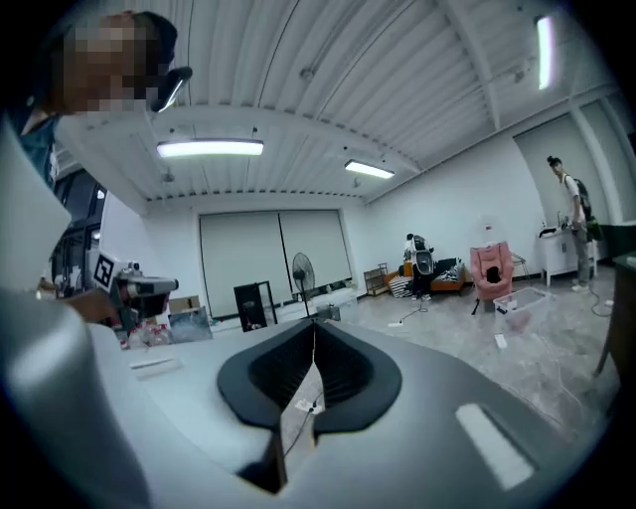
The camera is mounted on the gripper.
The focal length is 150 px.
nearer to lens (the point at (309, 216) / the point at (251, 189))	The point at (251, 189).
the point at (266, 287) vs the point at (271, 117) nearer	The point at (271, 117).
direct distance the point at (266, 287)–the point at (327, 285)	1.6 m.
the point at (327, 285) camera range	3.8 m.
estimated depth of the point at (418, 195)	3.2 m.
